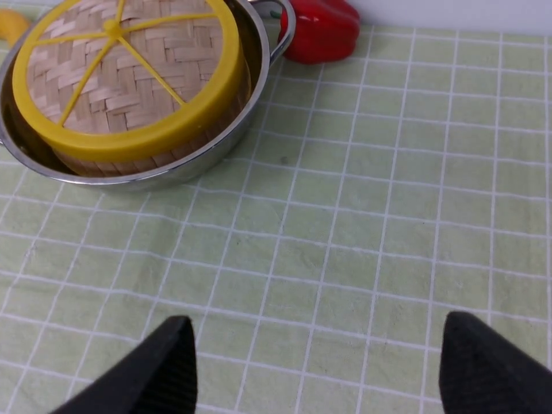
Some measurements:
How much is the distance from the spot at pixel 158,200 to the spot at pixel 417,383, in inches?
roughly 11.6 in
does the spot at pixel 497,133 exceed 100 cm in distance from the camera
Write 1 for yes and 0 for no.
0
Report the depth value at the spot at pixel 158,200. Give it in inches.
roughly 20.5 in
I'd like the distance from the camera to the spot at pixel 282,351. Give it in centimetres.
roughly 43.5 cm
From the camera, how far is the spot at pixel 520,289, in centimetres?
roughly 43.4 cm
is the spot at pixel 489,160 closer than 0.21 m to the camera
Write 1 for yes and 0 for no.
0
